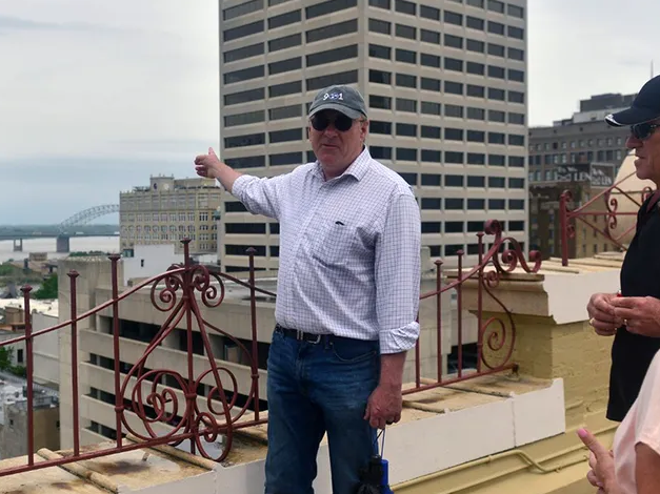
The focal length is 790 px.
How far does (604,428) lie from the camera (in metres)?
5.26

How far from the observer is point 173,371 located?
322cm

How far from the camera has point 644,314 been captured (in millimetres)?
2400

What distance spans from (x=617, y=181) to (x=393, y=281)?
5.70 m

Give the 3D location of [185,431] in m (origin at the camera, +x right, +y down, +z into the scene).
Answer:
(-0.63, 0.80, 3.44)

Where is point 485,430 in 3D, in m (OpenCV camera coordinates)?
(0.86, 1.01, 4.39)

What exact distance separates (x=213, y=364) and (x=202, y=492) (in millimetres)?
512

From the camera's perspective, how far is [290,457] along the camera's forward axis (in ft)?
10.2

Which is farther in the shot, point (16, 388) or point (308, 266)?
point (16, 388)

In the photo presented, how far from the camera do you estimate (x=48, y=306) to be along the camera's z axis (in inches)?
2762

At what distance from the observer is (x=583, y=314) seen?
4.99m

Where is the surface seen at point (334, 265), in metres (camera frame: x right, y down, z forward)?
(0.02, 0.07, 2.95)

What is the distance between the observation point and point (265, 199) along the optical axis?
334 centimetres

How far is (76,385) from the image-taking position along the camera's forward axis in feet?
9.76

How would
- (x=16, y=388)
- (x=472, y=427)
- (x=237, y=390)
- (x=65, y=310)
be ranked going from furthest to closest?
(x=16, y=388)
(x=65, y=310)
(x=472, y=427)
(x=237, y=390)

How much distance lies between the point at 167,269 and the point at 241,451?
88cm

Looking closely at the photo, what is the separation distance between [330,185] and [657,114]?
3.99 ft

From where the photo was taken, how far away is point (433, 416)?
161 inches

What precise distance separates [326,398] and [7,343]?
4.14 feet

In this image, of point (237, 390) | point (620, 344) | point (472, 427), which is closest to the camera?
point (620, 344)

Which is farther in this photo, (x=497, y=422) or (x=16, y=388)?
(x=16, y=388)

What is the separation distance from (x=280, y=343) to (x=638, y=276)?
1.34 metres

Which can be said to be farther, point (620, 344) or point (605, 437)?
point (605, 437)
